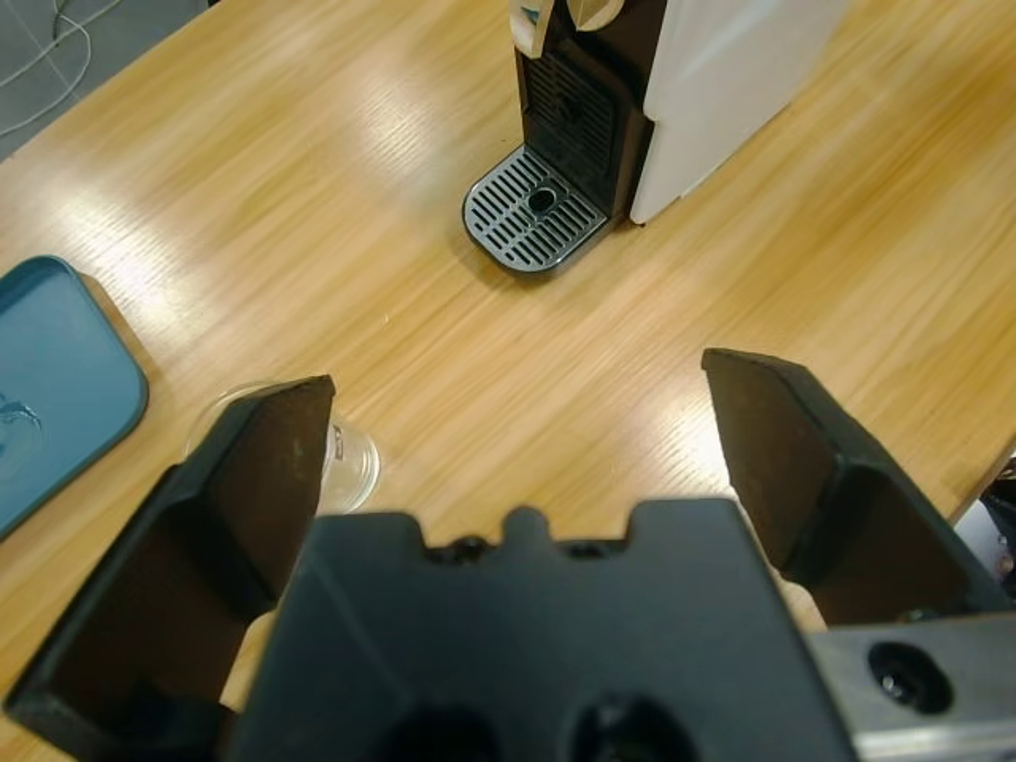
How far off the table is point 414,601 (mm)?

about 254 millimeters

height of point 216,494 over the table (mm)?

about 233 millimeters

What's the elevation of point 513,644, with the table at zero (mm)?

about 257 millimeters

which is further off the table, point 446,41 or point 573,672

point 573,672

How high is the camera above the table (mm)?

about 306 millimeters

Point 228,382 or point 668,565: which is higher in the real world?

point 668,565

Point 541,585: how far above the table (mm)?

about 253 millimeters

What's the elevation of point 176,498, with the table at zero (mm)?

about 237 millimeters

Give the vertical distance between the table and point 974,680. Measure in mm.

about 256 millimeters

